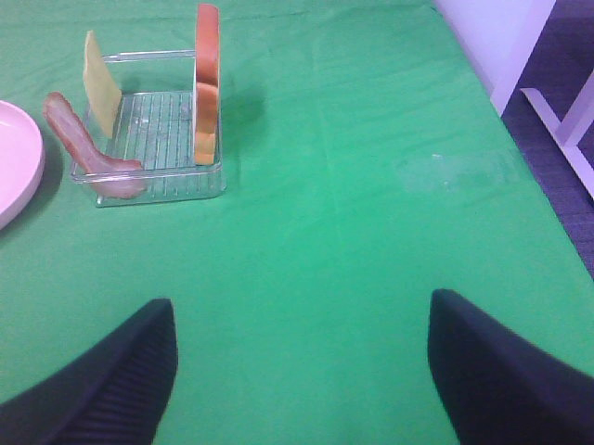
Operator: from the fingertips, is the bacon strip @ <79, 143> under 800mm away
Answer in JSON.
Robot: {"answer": true}
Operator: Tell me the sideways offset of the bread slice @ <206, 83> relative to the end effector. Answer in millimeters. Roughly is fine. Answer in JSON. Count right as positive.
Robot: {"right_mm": -72}
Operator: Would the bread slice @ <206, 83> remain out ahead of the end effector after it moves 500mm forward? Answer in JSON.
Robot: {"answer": false}
